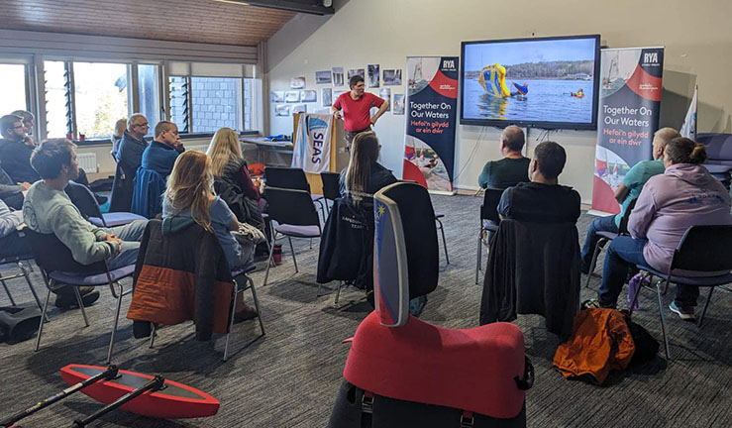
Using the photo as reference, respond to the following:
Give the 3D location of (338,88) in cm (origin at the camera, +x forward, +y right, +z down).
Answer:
(1080, -46, -210)

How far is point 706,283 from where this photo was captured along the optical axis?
3.63m

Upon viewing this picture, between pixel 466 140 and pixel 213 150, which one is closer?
pixel 213 150

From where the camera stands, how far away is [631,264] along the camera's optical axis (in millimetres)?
4031

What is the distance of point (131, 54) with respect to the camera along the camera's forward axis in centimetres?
1009

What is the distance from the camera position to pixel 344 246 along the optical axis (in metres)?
4.24

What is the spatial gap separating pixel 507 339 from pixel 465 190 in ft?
24.5

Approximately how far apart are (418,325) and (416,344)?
0.06 meters

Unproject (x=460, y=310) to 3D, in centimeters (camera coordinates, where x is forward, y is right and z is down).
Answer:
(445, 65, 67)

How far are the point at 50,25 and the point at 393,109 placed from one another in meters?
5.05

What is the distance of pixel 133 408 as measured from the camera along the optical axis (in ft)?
9.71

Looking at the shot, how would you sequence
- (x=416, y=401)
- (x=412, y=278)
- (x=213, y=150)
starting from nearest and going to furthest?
(x=416, y=401)
(x=412, y=278)
(x=213, y=150)

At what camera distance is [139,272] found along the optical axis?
347 centimetres

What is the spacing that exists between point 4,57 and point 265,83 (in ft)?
14.6

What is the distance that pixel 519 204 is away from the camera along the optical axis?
350 centimetres

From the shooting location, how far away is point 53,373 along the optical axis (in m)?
3.49

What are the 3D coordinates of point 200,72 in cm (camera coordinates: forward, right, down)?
(1118, -286, -244)

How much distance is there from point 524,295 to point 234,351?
1689 mm

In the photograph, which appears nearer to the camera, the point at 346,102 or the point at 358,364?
the point at 358,364

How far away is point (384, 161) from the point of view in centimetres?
1042

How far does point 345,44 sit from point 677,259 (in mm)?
7920

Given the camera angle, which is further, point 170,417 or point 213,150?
point 213,150

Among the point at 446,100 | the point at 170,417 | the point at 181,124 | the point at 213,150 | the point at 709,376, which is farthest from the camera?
the point at 181,124
